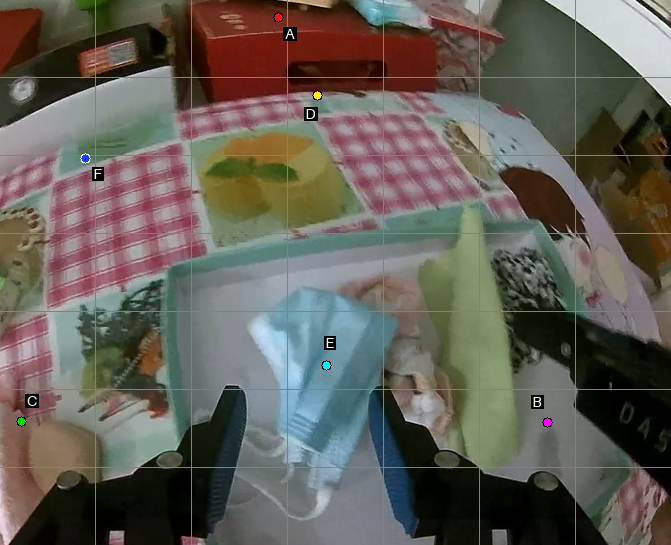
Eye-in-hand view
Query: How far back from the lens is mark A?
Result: ~14.1 in
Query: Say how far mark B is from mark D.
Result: ~14.0 in
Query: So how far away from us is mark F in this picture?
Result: ~9.1 in
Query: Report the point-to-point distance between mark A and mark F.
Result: ~11.9 in
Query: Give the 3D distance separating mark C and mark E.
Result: ~7.3 in
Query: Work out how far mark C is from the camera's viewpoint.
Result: ~4.9 in
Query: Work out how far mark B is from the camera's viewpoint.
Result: ~7.8 in
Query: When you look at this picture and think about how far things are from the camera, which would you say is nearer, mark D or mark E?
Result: mark E
